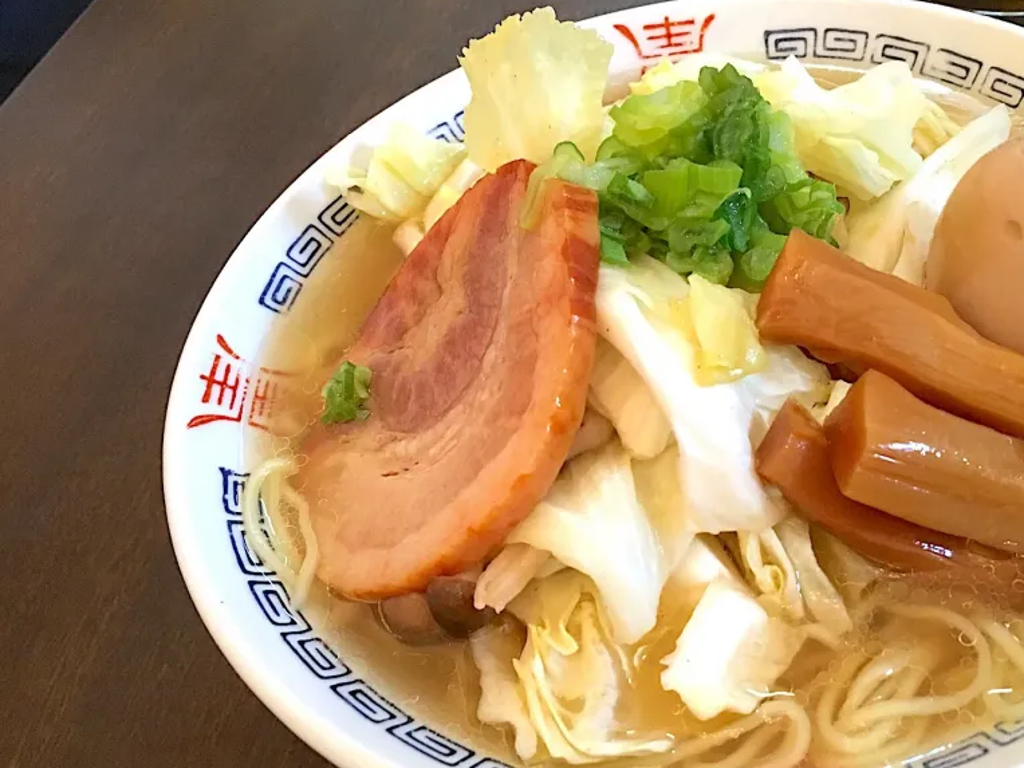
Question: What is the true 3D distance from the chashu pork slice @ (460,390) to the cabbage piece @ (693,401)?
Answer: 4.6 cm.

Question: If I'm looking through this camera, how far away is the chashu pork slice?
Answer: 25.7 cm.

